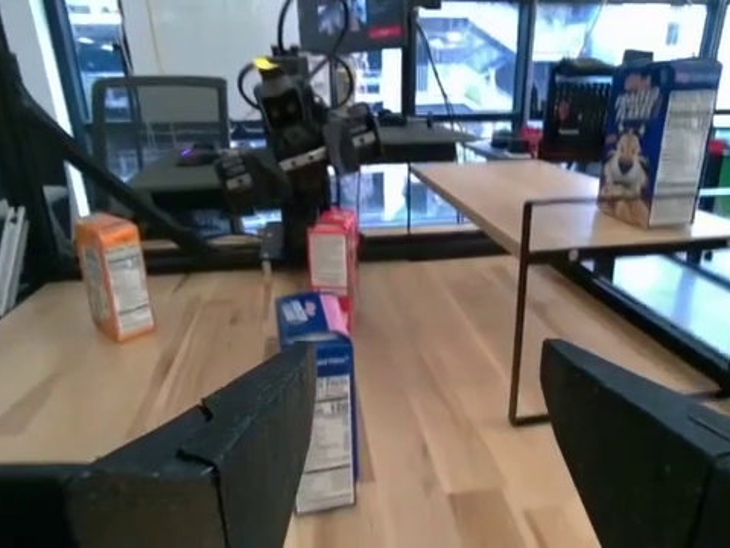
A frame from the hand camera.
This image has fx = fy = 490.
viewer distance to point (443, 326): 558 mm
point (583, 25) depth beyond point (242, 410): 3213 mm
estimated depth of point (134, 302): 540 mm
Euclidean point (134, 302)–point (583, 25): 3684 mm
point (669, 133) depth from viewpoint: 348 mm
